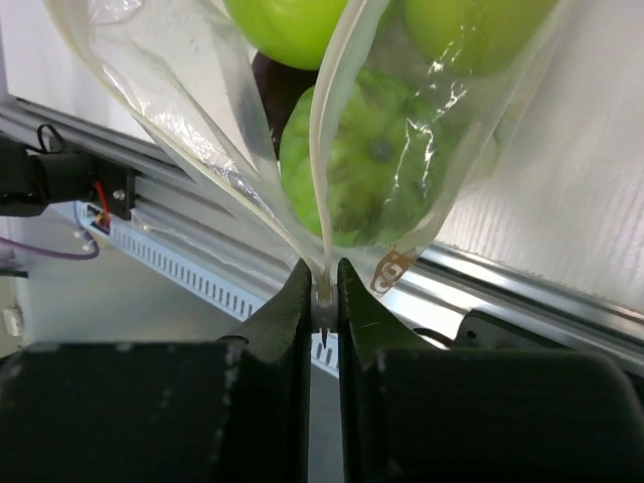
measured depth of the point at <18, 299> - 32.2 in
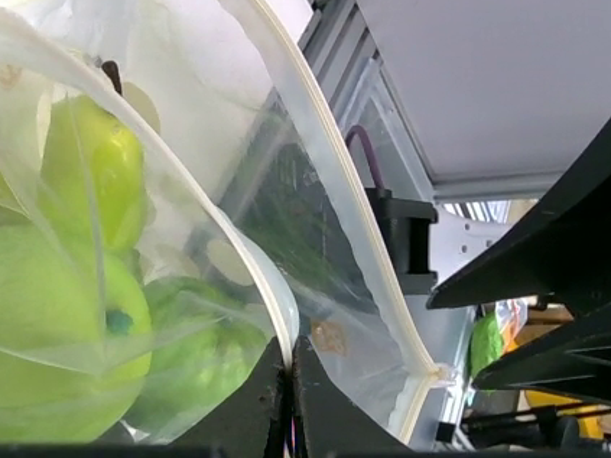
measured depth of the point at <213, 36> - 17.9 in
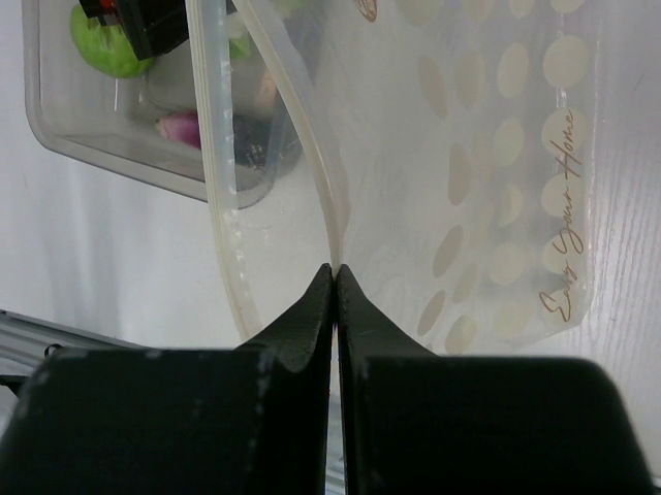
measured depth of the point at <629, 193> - 12.2 in
